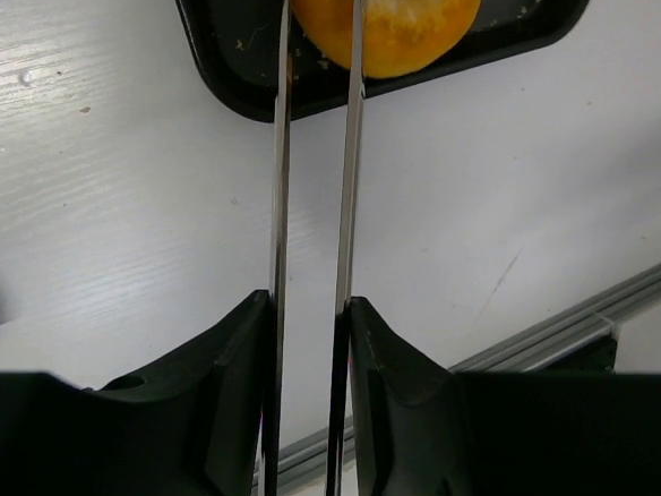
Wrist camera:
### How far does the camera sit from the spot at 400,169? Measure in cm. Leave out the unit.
28.2

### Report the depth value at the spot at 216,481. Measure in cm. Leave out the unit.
7.1

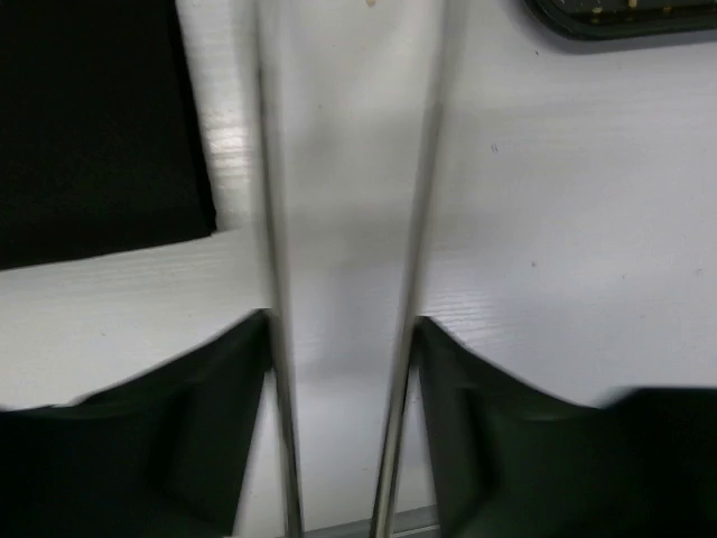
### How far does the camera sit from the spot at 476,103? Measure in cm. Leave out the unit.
20.0

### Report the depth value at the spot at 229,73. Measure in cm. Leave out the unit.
18.1

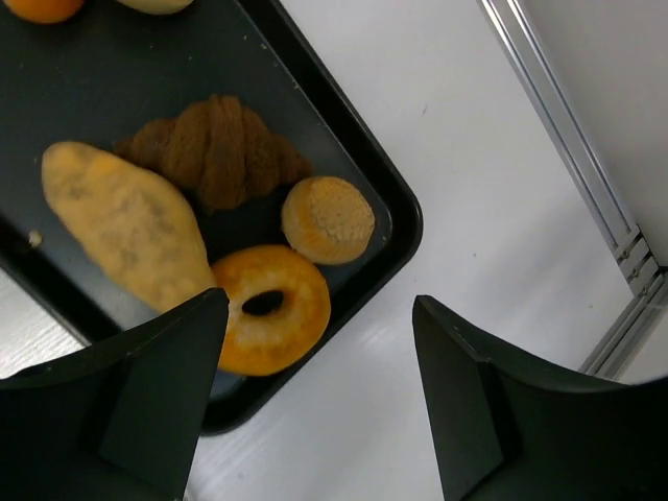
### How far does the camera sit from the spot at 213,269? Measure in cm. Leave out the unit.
26.3

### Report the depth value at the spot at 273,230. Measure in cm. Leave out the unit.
30.4

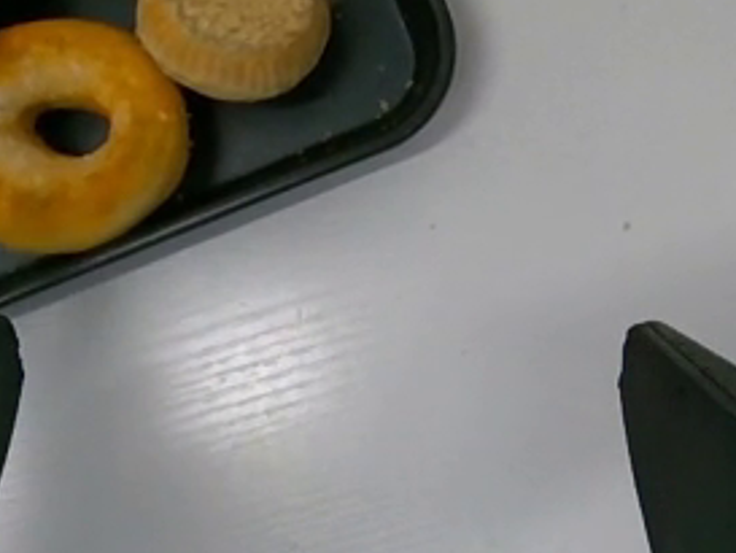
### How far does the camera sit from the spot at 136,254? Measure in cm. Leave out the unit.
39.8

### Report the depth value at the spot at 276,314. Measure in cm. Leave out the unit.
38.9

